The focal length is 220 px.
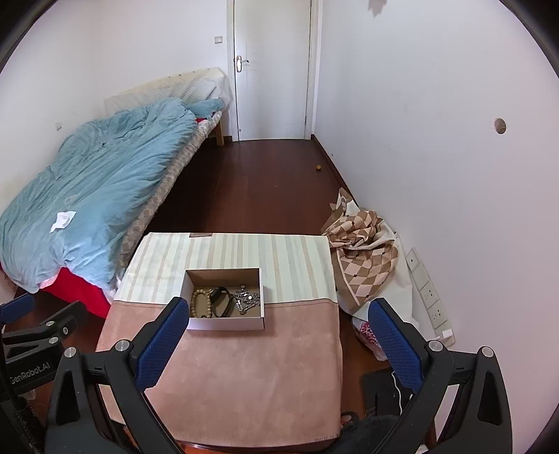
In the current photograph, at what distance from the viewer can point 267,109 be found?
216.6 centimetres

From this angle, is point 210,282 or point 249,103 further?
point 249,103

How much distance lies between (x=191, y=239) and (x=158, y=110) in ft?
5.05

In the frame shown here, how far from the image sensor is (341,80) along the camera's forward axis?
4.444ft

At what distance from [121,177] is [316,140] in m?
2.07

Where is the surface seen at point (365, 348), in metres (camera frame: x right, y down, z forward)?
(0.362, 0.506, 0.750)

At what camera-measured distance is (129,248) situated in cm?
62.2

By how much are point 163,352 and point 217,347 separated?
1.238ft

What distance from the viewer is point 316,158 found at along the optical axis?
2.07 metres

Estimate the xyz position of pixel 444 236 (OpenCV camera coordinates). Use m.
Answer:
(0.572, 0.025, 0.588)

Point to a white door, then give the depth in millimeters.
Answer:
(273, 69), 1843 millimeters

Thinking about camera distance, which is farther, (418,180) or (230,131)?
(230,131)

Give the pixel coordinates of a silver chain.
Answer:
(247, 299)

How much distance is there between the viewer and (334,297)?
20.02 inches

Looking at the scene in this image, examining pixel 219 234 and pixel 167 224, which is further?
pixel 167 224

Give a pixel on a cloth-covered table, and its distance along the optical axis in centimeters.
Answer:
(245, 367), 35.7 centimeters

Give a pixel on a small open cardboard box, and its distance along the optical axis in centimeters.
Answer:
(225, 323), 38.5 centimeters

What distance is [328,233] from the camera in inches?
37.05

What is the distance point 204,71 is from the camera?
5.561 ft

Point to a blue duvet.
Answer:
(87, 181)

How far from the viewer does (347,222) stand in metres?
0.91

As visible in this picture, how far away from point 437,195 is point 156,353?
2.770 ft

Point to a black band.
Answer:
(222,301)
